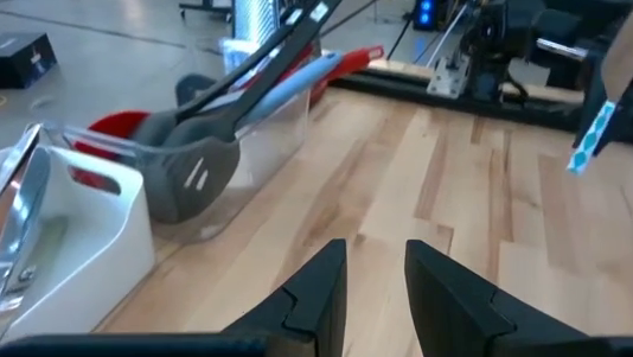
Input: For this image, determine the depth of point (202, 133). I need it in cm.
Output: That's 34.7 cm.
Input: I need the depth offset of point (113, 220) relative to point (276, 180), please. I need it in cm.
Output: Around -10.7 cm, I think.
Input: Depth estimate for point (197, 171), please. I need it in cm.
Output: Close to 32.3 cm.
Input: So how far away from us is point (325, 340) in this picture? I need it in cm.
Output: Point (325, 340) sits about 6.5 cm away.
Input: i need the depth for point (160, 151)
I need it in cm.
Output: It's about 29.8 cm away.
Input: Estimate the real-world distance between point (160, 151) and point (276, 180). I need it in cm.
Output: My estimate is 15.8 cm.
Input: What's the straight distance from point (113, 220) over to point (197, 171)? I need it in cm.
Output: Somewhere around 8.2 cm.
